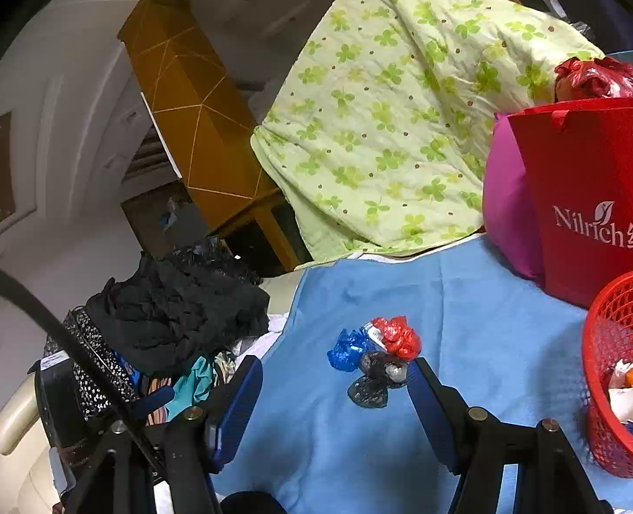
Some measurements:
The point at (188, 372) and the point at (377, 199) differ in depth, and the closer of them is the point at (188, 372).
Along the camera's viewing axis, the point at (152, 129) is 280.2 cm out.
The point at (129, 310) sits 77.7 cm from the camera.
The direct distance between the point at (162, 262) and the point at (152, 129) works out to 306.7 cm.
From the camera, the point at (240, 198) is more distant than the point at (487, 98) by 66.7 cm.
